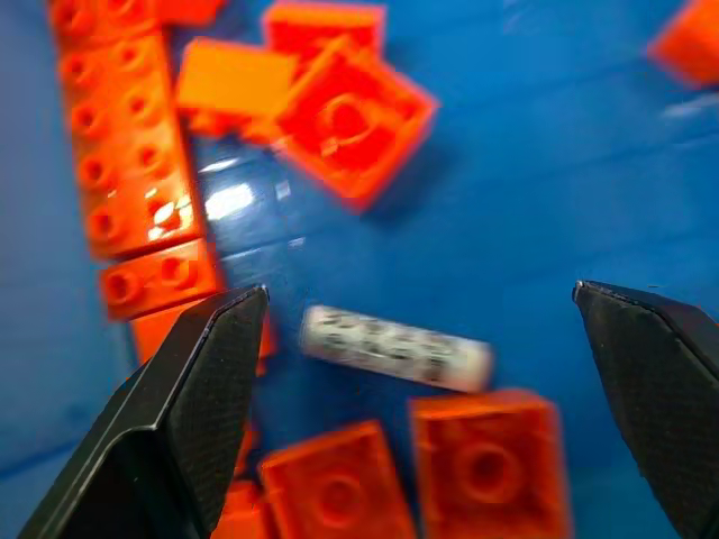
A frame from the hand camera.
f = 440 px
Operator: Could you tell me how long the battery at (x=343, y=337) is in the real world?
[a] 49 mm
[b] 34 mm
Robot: [a] 49 mm
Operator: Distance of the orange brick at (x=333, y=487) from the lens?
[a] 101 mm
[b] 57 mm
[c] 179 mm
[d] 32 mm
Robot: [a] 101 mm
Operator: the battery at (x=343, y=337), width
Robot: 13 mm
